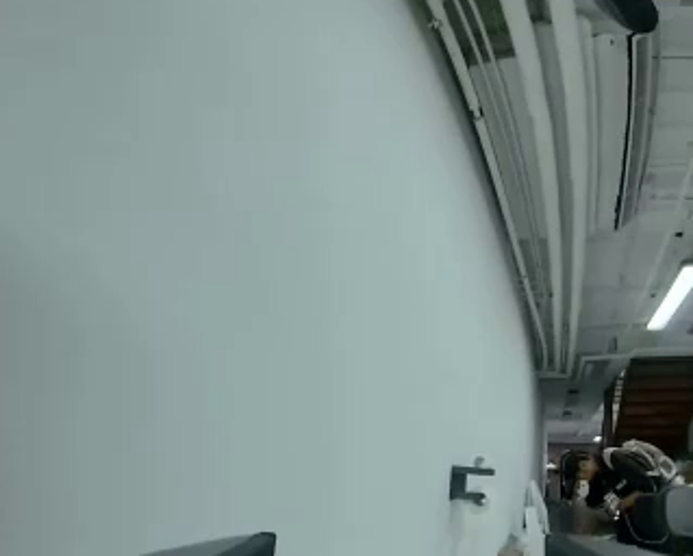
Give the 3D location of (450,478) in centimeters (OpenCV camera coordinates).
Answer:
(27.0, 52.7, 72.6)

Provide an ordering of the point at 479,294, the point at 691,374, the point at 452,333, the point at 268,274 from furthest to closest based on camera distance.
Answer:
the point at 691,374, the point at 479,294, the point at 452,333, the point at 268,274

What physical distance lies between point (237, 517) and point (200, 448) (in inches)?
3.23

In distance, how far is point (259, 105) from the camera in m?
0.416

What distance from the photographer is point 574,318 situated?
2.491 meters

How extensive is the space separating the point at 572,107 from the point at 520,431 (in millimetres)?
2085

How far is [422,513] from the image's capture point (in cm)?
56.4

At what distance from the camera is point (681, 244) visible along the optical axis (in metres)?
1.861

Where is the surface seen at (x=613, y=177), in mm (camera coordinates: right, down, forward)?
(1365, -643, 1462)

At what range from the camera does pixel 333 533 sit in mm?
350

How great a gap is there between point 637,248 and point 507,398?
173.7 cm

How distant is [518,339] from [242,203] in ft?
7.850

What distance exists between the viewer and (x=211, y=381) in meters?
0.288

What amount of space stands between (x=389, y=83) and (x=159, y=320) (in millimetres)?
759

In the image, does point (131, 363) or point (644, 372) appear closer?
point (131, 363)

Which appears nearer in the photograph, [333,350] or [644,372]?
[333,350]

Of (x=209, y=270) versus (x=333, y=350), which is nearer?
(x=209, y=270)

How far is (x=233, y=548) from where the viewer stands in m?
0.062

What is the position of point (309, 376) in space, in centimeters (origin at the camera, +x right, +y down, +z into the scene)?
(-4.8, 11.9, 39.5)

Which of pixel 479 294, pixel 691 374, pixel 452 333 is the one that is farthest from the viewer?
pixel 691 374

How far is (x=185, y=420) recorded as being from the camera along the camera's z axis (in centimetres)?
25.6

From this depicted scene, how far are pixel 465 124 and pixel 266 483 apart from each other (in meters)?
1.647

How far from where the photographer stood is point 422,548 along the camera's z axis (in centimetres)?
53.3
